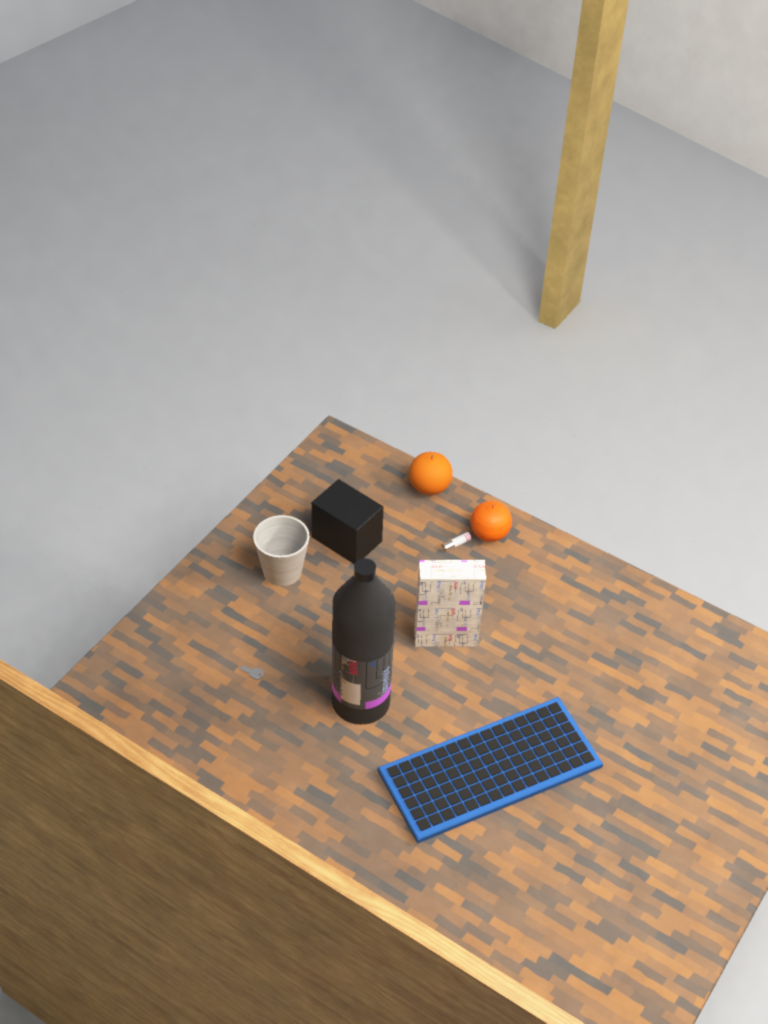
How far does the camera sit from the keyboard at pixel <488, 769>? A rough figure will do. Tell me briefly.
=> Estimated at 2.2 m.
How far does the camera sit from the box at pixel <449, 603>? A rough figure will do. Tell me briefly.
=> Estimated at 2.3 m.
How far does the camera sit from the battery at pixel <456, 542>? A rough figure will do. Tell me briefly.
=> Estimated at 2.5 m.
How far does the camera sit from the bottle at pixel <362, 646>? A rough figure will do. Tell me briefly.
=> Estimated at 2.1 m.
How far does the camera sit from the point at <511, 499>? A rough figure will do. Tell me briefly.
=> Estimated at 3.4 m.
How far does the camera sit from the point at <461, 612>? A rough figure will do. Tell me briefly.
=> Estimated at 2.3 m.
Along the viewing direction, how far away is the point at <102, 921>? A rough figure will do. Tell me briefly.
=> About 2.0 m from the camera.
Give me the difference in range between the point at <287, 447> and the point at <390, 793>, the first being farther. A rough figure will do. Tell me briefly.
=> Close to 1.4 m.
